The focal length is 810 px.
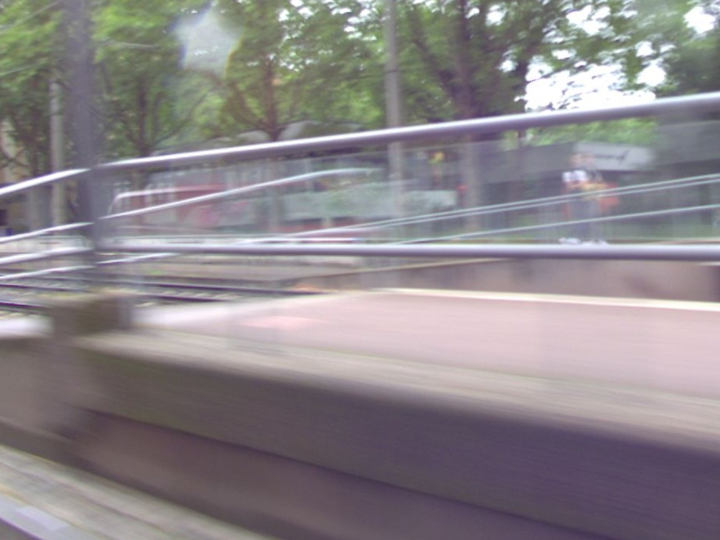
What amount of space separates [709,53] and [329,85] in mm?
18954

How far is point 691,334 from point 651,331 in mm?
208

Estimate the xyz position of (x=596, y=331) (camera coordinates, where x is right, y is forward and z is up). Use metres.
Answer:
(1.28, 4.30, -0.33)

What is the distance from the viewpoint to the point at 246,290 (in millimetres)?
3731

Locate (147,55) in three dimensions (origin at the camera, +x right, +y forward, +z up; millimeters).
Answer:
(-6240, 25671, 6301)

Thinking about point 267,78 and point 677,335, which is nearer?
point 677,335

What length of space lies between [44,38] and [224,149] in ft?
27.6

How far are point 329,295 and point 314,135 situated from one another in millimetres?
22299

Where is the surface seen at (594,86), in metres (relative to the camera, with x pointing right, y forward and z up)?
(11.67, 39.06, 8.90)

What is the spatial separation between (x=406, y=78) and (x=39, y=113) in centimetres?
2211

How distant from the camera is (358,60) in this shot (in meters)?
36.1

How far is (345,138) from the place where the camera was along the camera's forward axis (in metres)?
38.0

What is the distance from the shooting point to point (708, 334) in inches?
154

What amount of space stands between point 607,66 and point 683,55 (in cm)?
1309

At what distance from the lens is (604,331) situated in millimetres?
4259

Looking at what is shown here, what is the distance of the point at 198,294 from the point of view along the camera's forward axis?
64.1 feet

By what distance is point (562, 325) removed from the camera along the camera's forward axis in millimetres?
4511

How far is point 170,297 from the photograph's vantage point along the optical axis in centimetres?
1927

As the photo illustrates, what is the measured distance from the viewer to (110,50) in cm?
2425
